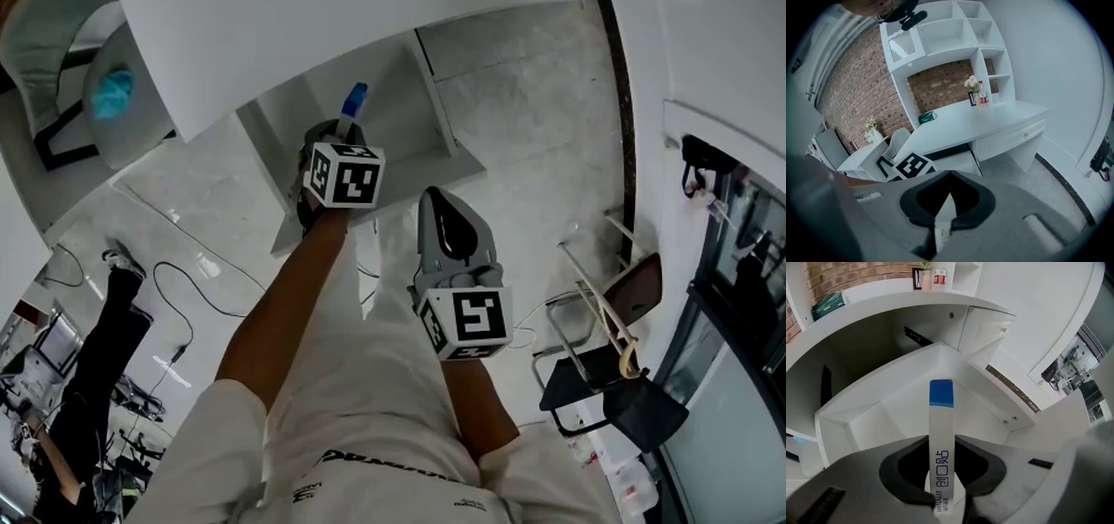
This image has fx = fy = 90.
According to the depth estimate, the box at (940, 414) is 3.4in from the camera.
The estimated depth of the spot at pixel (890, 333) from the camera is 16.0in.
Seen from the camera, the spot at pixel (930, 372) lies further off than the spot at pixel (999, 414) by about 1.5in.
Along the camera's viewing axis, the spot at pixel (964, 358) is 8.1in out.
